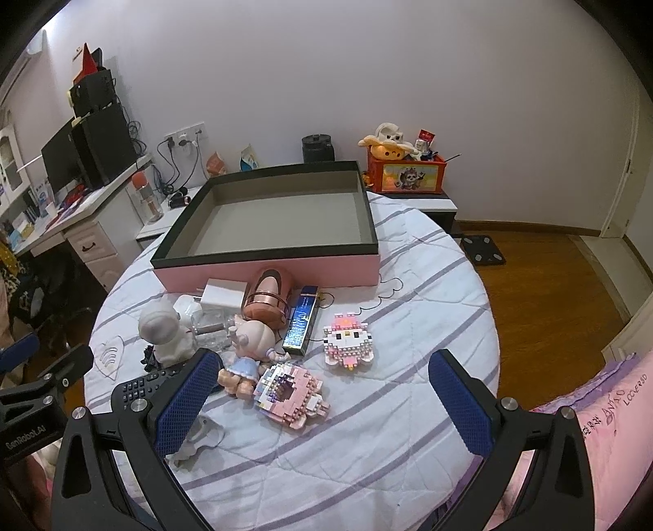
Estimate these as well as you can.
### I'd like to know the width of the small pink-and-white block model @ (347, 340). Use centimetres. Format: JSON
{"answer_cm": 4.2}

